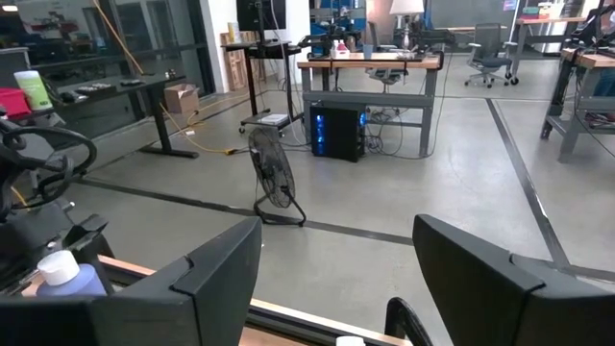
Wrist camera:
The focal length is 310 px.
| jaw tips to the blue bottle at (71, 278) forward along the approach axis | 16.6 cm |
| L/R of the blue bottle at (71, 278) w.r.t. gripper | left |
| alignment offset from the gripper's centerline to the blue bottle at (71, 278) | left: 26.4 cm, down: 16.1 cm |
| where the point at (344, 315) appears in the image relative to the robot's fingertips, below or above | below |
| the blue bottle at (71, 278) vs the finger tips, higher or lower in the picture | lower |
